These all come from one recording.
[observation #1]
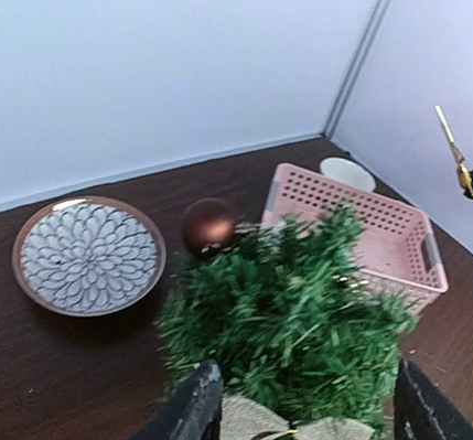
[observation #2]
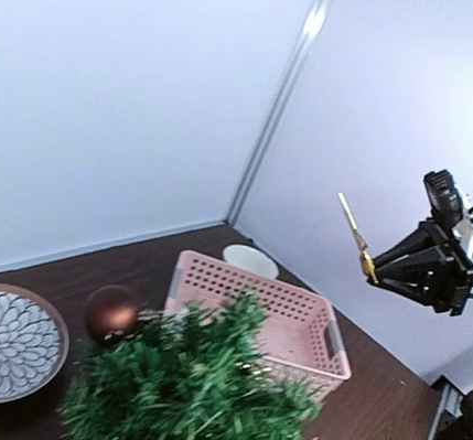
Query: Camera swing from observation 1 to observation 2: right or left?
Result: Right.
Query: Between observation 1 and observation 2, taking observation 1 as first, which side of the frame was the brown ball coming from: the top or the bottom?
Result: The top.
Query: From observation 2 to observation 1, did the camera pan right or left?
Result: Left.
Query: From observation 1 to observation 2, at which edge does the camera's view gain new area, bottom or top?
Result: Top.
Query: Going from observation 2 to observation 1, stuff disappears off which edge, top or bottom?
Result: Top.
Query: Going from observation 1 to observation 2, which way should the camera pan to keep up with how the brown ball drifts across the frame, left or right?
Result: Left.
